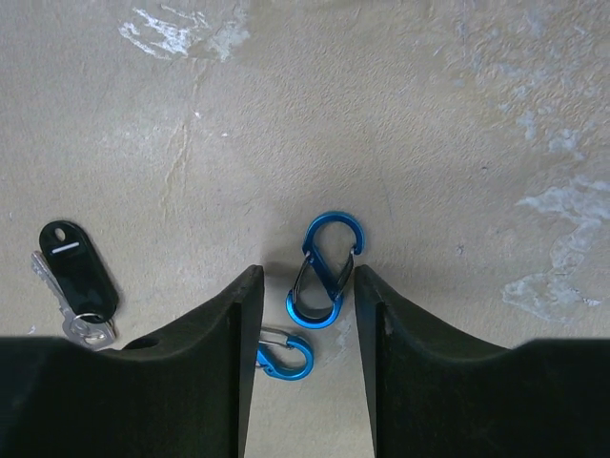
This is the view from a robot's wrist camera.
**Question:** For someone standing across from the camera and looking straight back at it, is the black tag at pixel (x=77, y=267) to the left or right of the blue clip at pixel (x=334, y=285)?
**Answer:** right

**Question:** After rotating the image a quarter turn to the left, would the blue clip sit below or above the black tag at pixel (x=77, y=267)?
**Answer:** above

